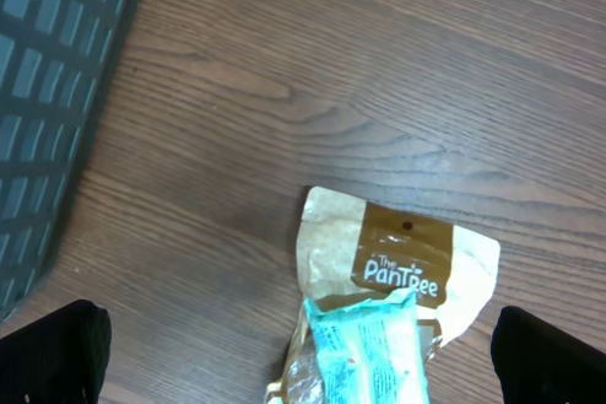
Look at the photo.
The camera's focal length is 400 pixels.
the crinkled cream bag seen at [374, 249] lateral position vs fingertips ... 56 mm to the right
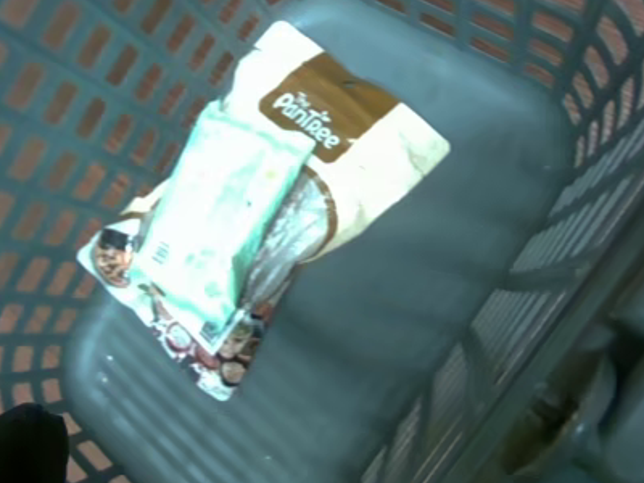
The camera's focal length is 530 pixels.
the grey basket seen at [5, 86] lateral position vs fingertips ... 145 mm to the left
